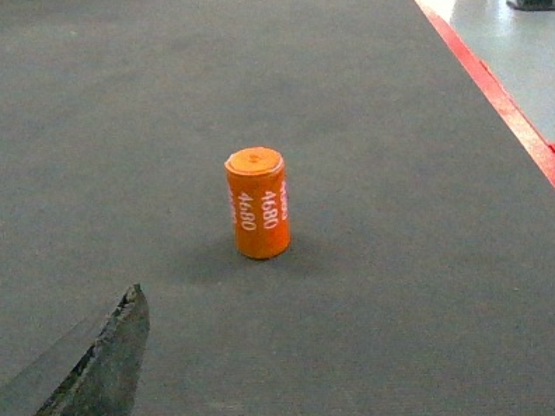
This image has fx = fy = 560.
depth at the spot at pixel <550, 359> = 35 centimetres
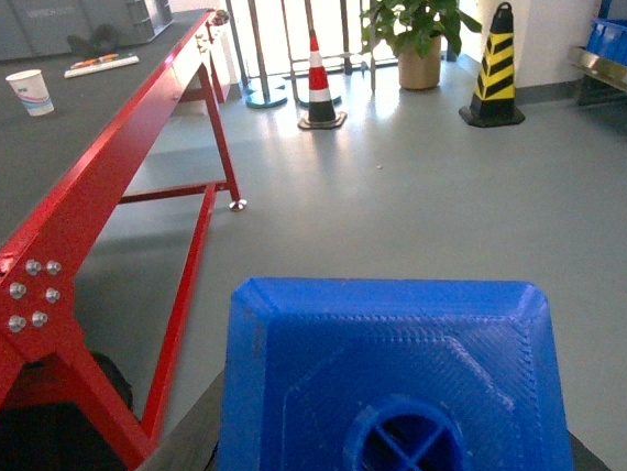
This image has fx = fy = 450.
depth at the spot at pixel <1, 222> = 63 centimetres
